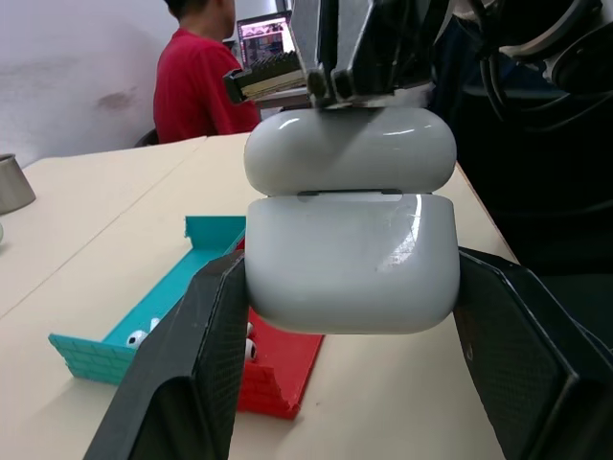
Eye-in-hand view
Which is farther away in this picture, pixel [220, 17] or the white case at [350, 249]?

Pixel [220, 17]

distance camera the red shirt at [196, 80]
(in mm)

Roughly 922 millimeters

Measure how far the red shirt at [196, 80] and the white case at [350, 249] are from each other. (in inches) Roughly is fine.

Roughly 38 inches

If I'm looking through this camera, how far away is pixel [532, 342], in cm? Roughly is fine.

Roughly 6 centimeters

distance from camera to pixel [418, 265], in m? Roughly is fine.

Roughly 0.08 meters

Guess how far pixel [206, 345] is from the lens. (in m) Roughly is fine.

Roughly 0.06 meters

